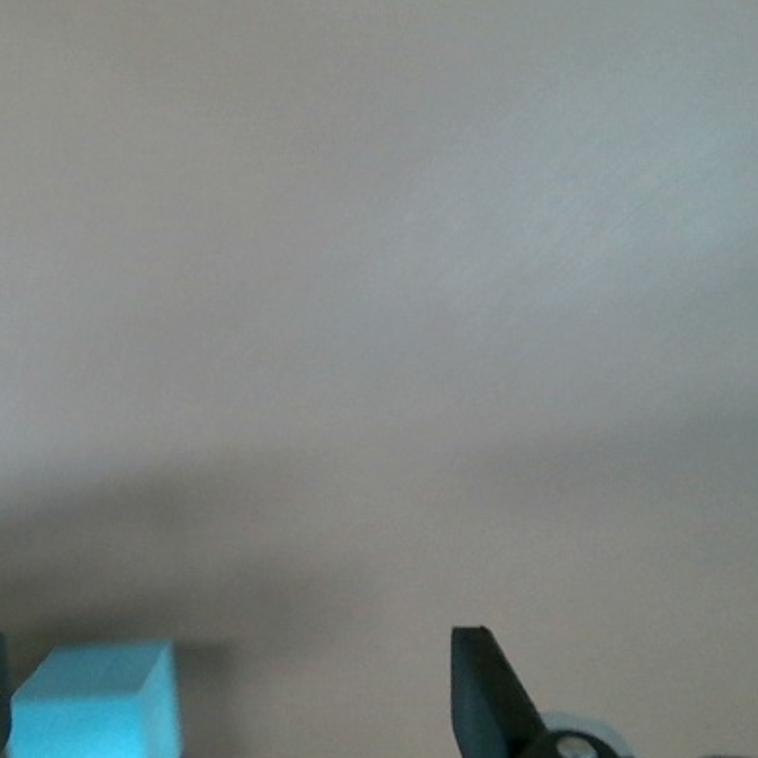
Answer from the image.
**How far forward, along the gripper's axis, is the cyan block at pixel [98, 729] from the tips of the jaws in centimeters? Format: JSON**
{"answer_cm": 13.3}

**What's the left-right separation from the fingertips to the cyan block at pixel [98, 729] in centimeters? Format: JSON Positive means right.**
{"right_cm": -6.4}

**Along the hand's up/down axis, how far is the cyan block at pixel [98, 729] from the gripper's pointing line in centimeters? Format: JSON Count down as positive.**
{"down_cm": 10.7}

